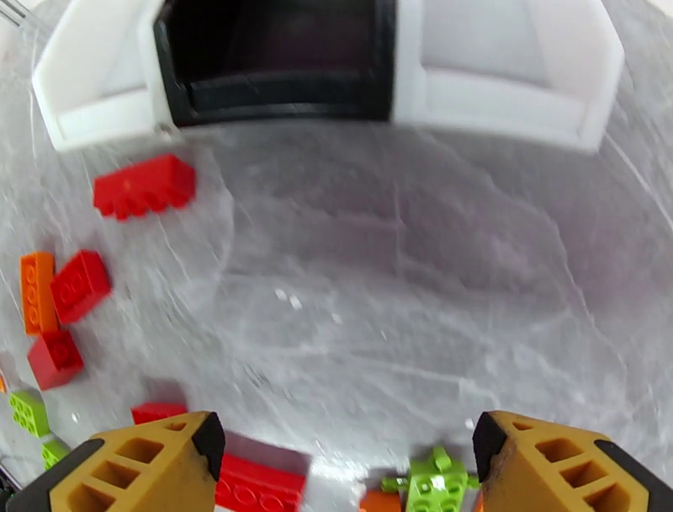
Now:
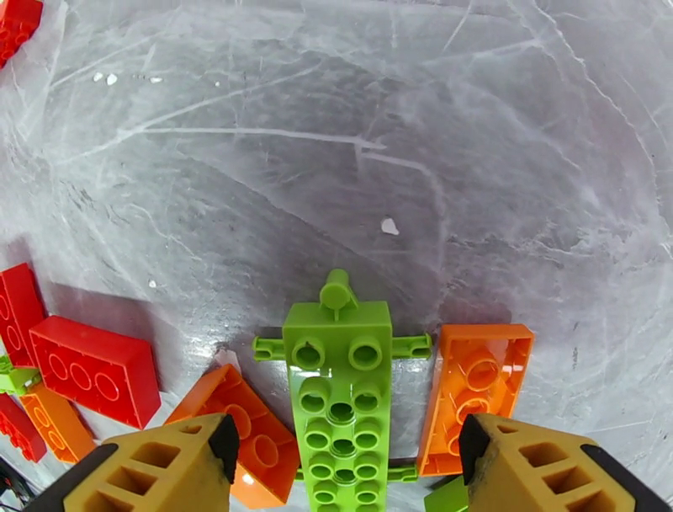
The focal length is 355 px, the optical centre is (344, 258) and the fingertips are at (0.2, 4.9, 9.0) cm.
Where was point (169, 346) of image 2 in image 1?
[319, 480]
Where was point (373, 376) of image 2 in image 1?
[453, 498]
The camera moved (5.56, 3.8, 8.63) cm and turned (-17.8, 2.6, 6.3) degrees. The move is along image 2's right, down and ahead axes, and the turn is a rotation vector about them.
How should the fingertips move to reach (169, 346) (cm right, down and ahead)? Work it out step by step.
In image 1: (319, 480)
Lens distortion: too large to triangulate
Depth: about 12.4 cm
Right of the camera: about -7.0 cm
Down from the camera: about 3.5 cm
From the fingertips = (right, down, depth) - fingertips = (-7.0, 3.5, 12.4) - (0.2, 4.9, 9.0) = (-7.2, -1.4, 3.4) cm
Would the fingertips close on that exact spot? no
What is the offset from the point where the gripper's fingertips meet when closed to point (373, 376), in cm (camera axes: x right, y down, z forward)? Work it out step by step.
In image 1: (453, 498)
Lens distortion: too large to triangulate
Depth: about 9.8 cm
Right of the camera = (x - centre x) * depth / focal length = (373 - 344) * 9.8 / 355 = 0.8 cm
Down from the camera = (y - centre y) * depth / focal length = (376 - 258) * 9.8 / 355 = 3.3 cm
From the fingertips = (right, down, depth) - fingertips = (0.8, 3.3, 9.8) - (0.2, 4.9, 9.0) = (0.6, -1.6, 0.8) cm
Would the fingertips close on that exact spot? maybe
